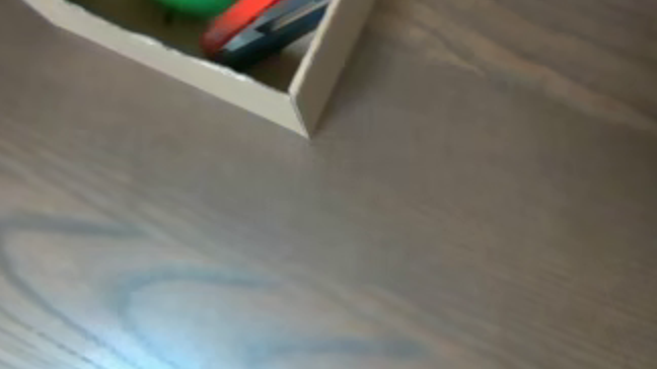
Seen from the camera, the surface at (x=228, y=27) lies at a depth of 0.427m.
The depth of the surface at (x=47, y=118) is 0.446m.
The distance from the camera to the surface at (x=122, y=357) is 0.421m.
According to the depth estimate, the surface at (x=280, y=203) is 0.429m from the camera.
